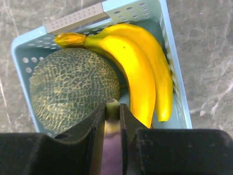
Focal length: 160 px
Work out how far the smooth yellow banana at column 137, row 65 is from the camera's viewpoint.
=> Roughly 18.5 cm
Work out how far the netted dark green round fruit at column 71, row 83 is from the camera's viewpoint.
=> Roughly 16.7 cm
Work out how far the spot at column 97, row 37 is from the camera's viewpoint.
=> Roughly 20.8 cm
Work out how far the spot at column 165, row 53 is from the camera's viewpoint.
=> Roughly 23.7 cm
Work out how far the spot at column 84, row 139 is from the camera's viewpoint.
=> Roughly 6.6 cm
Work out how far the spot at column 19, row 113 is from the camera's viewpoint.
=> Roughly 35.2 cm
